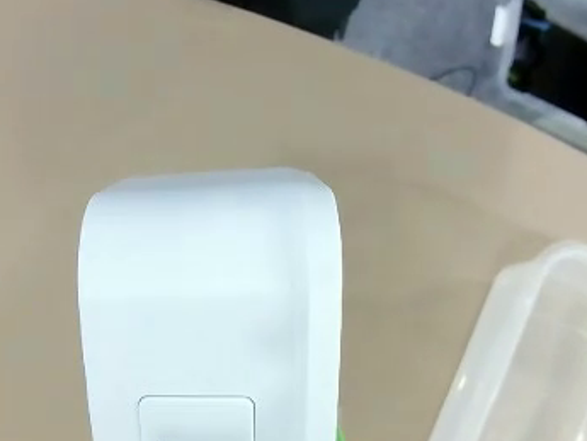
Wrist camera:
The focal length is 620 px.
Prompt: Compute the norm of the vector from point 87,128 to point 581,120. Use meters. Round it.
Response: roughly 1.29 m

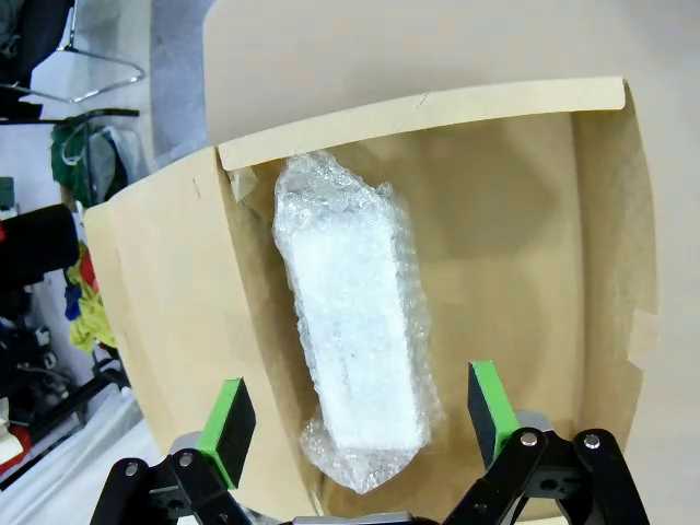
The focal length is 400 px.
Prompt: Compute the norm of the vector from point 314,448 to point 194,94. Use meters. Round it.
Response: roughly 1.30 m

